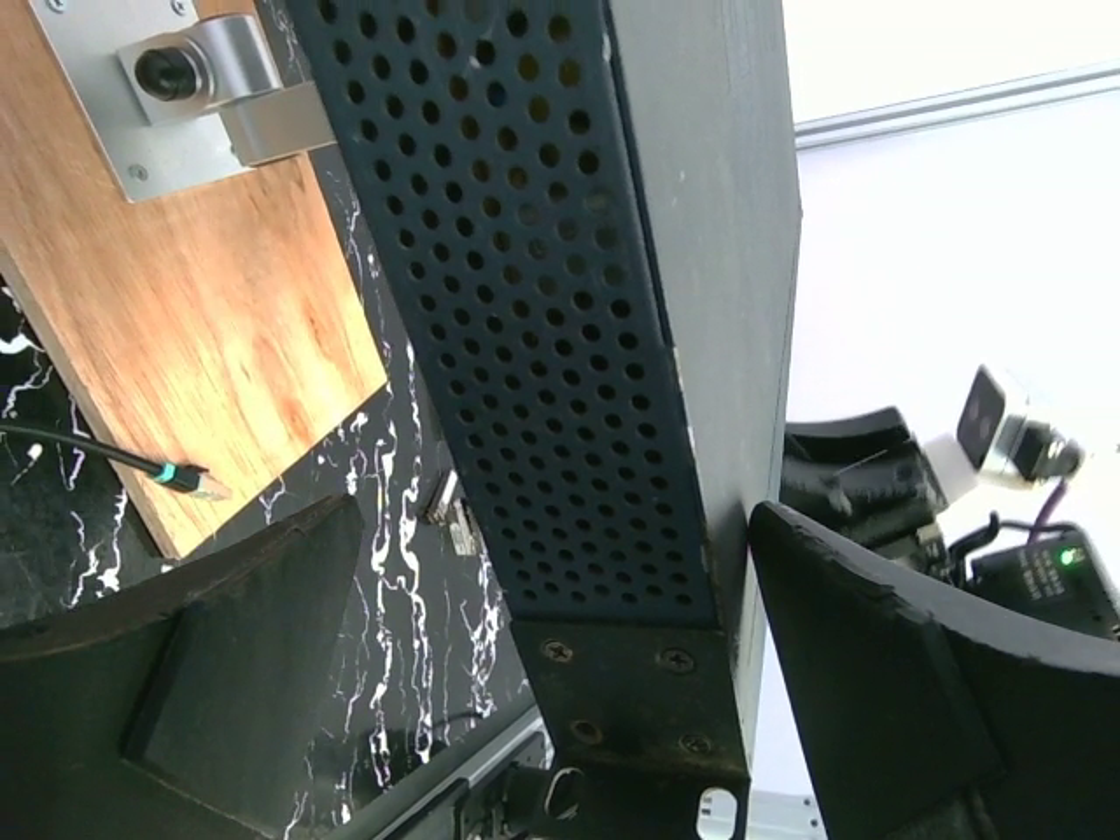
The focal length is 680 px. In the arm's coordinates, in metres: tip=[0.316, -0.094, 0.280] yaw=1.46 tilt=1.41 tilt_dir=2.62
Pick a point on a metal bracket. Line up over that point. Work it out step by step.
Metal bracket: pixel (188, 105)
Where the gripper would land: (553, 514)
Gap right in the image ≈ 0.058 m, ignoring height (the point only appears left of the landing spot because of the viewpoint)
Gap up in the image ≈ 0.220 m
Image right, in the arm's axes = (cos(yaw), sin(yaw)) = (cos(1.46), sin(1.46)) = (0.111, 0.994)
Image up, in the arm's axes = (-sin(yaw), cos(yaw)) = (-0.994, 0.111)
Move = gap right * image right + gap up * image up = 0.058 * (0.111, 0.994) + 0.220 * (-0.994, 0.111) = (-0.212, 0.082) m
New position = tip + move = (0.316, -0.094) + (-0.212, 0.082) = (0.104, -0.012) m
Length of the move = sqrt((-0.212)^2 + 0.082^2) = 0.227 m
Lined up already (within 0.02 m)? 0.227 >= 0.02, so no
